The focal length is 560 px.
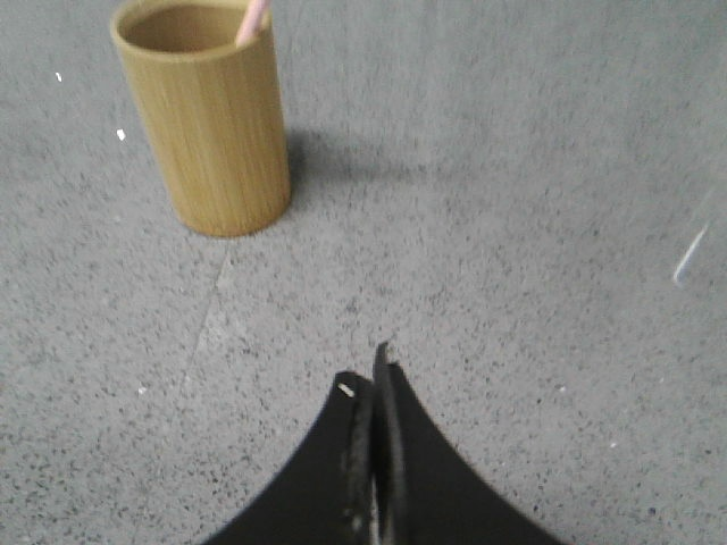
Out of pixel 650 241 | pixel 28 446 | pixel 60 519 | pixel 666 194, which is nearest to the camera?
pixel 60 519

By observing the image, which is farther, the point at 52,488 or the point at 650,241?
the point at 650,241

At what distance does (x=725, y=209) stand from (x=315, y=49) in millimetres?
355

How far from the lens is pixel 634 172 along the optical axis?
0.40 m

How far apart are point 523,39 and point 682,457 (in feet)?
1.28

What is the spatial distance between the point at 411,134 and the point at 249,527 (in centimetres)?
39.4

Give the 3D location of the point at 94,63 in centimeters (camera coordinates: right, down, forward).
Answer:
(-23.5, -17.4, 50.1)

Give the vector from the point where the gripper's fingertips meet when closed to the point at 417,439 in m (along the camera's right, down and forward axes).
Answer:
(0.006, -0.005, -0.032)

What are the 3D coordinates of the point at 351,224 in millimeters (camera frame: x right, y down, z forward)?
(-6, -24, 373)

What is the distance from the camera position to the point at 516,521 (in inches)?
2.53

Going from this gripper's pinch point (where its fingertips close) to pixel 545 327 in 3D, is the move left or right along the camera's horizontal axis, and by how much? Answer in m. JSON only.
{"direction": "right", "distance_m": 0.103}

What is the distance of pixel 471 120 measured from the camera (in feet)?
1.46

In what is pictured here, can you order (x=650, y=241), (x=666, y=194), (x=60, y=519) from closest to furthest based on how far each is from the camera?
(x=60, y=519) → (x=650, y=241) → (x=666, y=194)

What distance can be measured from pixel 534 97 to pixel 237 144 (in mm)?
270

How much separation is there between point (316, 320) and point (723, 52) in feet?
1.49

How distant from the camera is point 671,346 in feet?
1.02

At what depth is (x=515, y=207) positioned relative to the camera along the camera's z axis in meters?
0.38

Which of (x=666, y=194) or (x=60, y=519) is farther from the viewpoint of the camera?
(x=666, y=194)

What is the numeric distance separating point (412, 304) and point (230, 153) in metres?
0.14

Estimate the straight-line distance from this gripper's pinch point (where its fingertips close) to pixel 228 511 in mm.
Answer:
177

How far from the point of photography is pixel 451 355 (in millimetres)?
309

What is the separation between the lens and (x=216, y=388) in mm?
298

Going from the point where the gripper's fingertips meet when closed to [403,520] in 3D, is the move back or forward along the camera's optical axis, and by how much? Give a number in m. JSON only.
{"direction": "back", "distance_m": 0.051}

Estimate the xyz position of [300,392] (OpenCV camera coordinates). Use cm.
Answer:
(-3.1, 7.0, 29.6)

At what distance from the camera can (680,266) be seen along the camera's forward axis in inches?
13.70

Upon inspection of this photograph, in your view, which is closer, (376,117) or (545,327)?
(545,327)

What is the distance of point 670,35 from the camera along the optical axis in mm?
526
